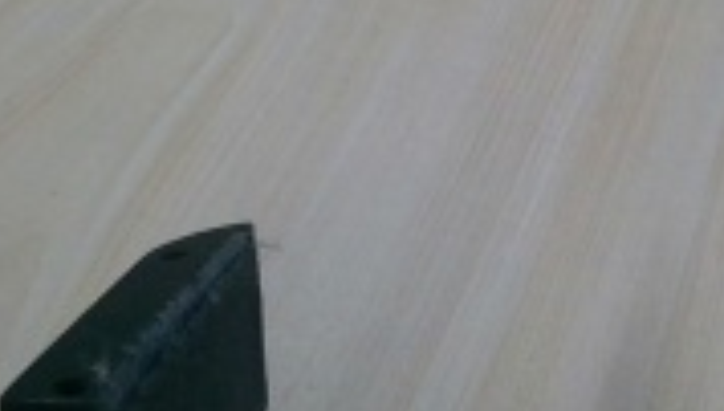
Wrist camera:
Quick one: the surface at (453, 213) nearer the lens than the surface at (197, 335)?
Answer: no
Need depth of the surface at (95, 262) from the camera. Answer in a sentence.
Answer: The surface at (95, 262) appears at a camera distance of 19.5 centimeters.
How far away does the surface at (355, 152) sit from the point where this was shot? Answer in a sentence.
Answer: From where the picture was taken, the surface at (355, 152) is about 20.4 centimeters away.
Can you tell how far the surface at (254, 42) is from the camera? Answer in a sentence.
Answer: The depth of the surface at (254, 42) is 22.9 centimeters.
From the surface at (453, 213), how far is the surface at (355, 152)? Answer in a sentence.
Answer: The real-world distance between the surface at (453, 213) and the surface at (355, 152) is approximately 2.8 centimeters.
